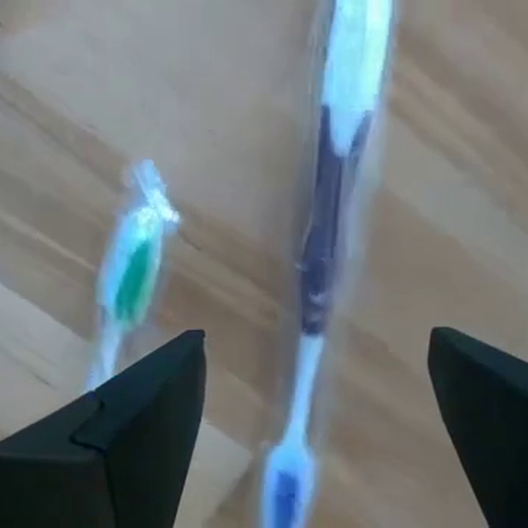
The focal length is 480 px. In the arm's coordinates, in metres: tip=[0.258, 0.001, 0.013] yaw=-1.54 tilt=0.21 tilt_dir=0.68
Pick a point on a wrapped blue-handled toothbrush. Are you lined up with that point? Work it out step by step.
Wrapped blue-handled toothbrush: at (319, 251)
Spot straight below the gripper: (330, 312)
Error right in the picture: about -0.003 m
Error up in the picture: about 0.017 m
Picture right, in the arm's axes = (cos(yaw), sin(yaw)) = (cos(-1.54), sin(-1.54)) = (0.031, -1.000)
Picture up, in the arm's axes = (-sin(yaw), cos(yaw)) = (1.000, 0.031)
Move = error right * picture right + error up * picture up = -0.003 * (0.031, -1.000) + 0.017 * (1.000, 0.031) = (0.017, 0.004) m
New position = tip + move = (0.258, 0.001) + (0.017, 0.004) = (0.275, 0.005) m
Distance to move = sqrt(0.017^2 + 0.004^2) = 0.017 m
Lined up (within 0.02 m)? 0.017 < 0.02, so yes
